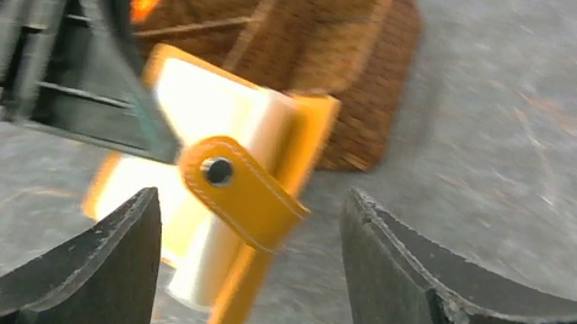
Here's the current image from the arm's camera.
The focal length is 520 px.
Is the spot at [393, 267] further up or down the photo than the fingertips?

Down.

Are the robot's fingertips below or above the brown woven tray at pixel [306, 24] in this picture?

Below.

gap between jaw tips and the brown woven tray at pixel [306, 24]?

38.5 cm.

